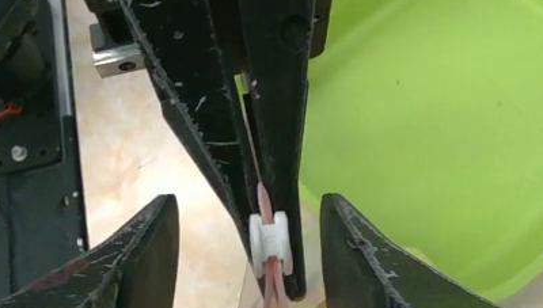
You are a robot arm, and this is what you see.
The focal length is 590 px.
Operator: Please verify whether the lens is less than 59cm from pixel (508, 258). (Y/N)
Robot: Y
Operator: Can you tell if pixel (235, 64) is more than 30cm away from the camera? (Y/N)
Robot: N
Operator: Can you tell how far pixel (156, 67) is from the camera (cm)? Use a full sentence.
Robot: Pixel (156, 67) lies at roughly 14.0cm from the camera.
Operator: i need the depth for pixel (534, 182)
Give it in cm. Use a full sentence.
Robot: The distance between the lens and pixel (534, 182) is 48.5cm.
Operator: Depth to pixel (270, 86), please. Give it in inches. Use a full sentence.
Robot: Pixel (270, 86) lies at roughly 5.7in from the camera.
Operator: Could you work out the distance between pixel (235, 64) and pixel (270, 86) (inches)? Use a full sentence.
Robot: Taking depth into account, pixel (235, 64) and pixel (270, 86) are 0.4in apart.
